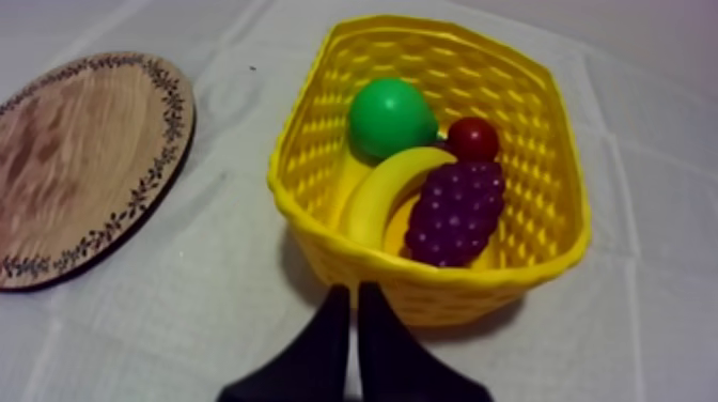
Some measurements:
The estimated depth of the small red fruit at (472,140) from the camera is 337 mm.
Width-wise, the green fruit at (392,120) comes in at 67 mm.
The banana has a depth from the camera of 310 mm.
